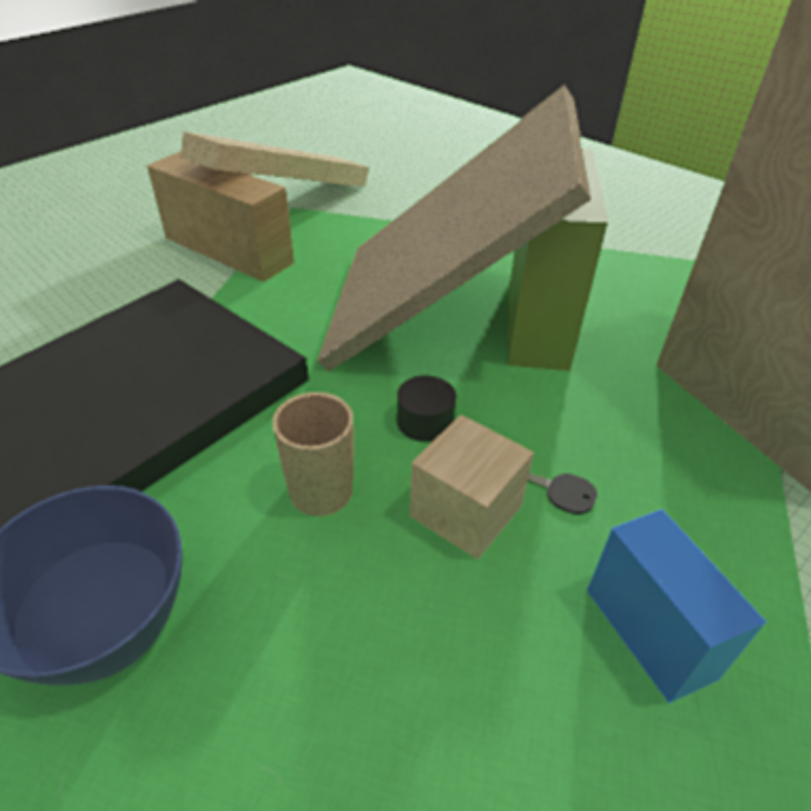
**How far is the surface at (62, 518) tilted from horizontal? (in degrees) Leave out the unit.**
73

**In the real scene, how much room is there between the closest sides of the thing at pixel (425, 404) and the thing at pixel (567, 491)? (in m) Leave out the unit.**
0.048

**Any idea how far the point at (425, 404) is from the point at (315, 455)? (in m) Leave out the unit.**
0.098

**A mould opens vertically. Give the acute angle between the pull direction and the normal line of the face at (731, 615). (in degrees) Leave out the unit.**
0

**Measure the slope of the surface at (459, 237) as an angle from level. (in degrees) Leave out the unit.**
42

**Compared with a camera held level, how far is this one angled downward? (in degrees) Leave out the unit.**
43

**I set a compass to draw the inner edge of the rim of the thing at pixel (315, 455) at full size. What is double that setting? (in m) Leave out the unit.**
0.039

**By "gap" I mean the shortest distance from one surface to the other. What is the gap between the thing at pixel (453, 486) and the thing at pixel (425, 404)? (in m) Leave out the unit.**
0.025

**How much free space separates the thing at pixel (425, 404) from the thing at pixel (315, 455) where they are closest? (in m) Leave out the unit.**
0.048

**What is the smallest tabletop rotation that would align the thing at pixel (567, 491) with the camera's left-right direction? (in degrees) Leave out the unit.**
28

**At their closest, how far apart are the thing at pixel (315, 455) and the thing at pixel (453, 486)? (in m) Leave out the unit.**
0.034

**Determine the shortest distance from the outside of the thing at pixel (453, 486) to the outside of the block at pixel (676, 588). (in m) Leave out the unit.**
0.053

